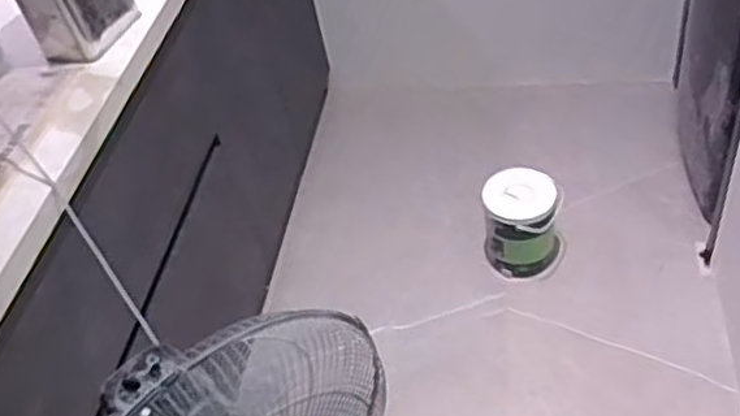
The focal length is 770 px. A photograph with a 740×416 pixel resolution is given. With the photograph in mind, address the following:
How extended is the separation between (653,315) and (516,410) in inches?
15.67

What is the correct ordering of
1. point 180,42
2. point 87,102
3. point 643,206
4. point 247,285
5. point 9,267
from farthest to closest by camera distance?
point 643,206 > point 247,285 > point 180,42 > point 87,102 > point 9,267

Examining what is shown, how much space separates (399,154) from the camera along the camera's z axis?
2163 millimetres

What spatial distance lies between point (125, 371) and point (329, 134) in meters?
1.451

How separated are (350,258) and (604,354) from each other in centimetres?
67.5

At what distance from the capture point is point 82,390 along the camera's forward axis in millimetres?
1032

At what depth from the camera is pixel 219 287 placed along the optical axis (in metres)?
1.644

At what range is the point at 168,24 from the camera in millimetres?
1487

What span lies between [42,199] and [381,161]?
4.038ft

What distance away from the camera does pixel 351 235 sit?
2027 mm

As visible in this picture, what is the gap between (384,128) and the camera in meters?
2.234

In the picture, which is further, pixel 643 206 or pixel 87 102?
pixel 643 206

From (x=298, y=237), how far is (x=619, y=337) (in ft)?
2.713

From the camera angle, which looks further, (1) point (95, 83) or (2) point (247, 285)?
(2) point (247, 285)

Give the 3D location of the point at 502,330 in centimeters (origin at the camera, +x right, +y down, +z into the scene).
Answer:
(29.7, 27.5, 171.4)

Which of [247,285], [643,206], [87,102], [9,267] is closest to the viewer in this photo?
[9,267]

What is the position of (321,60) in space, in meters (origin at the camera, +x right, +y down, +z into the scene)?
(-0.156, -0.485, 2.553)

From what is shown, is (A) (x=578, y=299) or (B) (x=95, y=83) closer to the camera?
(B) (x=95, y=83)

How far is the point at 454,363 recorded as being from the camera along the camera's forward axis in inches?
65.41

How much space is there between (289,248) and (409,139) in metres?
0.483

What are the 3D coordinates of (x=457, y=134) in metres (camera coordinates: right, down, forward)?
(0.246, -0.206, 2.164)

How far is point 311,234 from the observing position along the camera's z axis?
2.005m

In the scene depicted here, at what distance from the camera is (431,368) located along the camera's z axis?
1.652 metres
